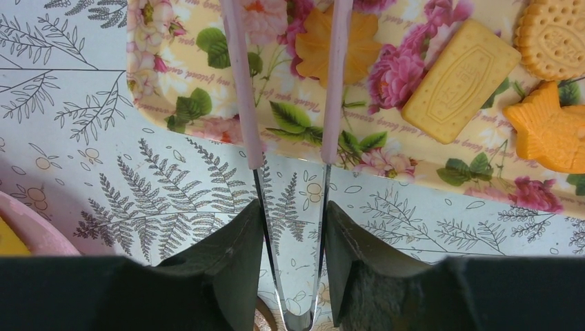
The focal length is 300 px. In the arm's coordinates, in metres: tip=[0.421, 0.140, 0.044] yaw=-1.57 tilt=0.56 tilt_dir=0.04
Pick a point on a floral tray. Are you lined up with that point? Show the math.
Floral tray: at (179, 72)
Spot straight below the gripper: (295, 178)
Error right in the picture ≈ -0.064 m
Error up in the picture ≈ 0.063 m
Picture right, in the arm's axes = (cos(yaw), sin(yaw)) = (cos(-1.57), sin(-1.57)) = (0.001, -1.000)
Picture up, in the arm's axes = (-sin(yaw), cos(yaw)) = (1.000, 0.001)
Move = error right * picture right + error up * picture up = -0.064 * (0.001, -1.000) + 0.063 * (1.000, 0.001) = (0.063, 0.064) m
Goal = tip + move = (0.421, 0.140) + (0.063, 0.064) = (0.484, 0.204) m
Length of the move = sqrt(0.063^2 + 0.064^2) = 0.090 m
Lined up (within 0.02 m)? 0.090 >= 0.02, so no
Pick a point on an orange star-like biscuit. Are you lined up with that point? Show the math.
Orange star-like biscuit: at (549, 125)
Spot straight below the gripper: (295, 178)
Error right in the picture ≈ 0.133 m
Error up in the picture ≈ 0.037 m
Picture right, in the arm's axes = (cos(yaw), sin(yaw)) = (cos(-1.57), sin(-1.57)) = (0.001, -1.000)
Picture up, in the arm's axes = (-sin(yaw), cos(yaw)) = (1.000, 0.001)
Move = error right * picture right + error up * picture up = 0.133 * (0.001, -1.000) + 0.037 * (1.000, 0.001) = (0.037, -0.133) m
Goal = tip + move = (0.421, 0.140) + (0.037, -0.133) = (0.458, 0.007) m
Length of the move = sqrt(0.037^2 + (-0.133)^2) = 0.138 m
Lined up (within 0.02 m)? 0.138 >= 0.02, so no
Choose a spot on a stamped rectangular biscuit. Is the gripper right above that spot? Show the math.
Stamped rectangular biscuit: at (476, 62)
Spot straight below the gripper: (295, 178)
Error right in the picture ≈ 0.091 m
Error up in the picture ≈ 0.068 m
Picture right, in the arm's axes = (cos(yaw), sin(yaw)) = (cos(-1.57), sin(-1.57)) = (0.001, -1.000)
Picture up, in the arm's axes = (-sin(yaw), cos(yaw)) = (1.000, 0.001)
Move = error right * picture right + error up * picture up = 0.091 * (0.001, -1.000) + 0.068 * (1.000, 0.001) = (0.068, -0.091) m
Goal = tip + move = (0.421, 0.140) + (0.068, -0.091) = (0.489, 0.049) m
Length of the move = sqrt(0.068^2 + (-0.091)^2) = 0.114 m
Lined up (within 0.02 m)? 0.114 >= 0.02, so no
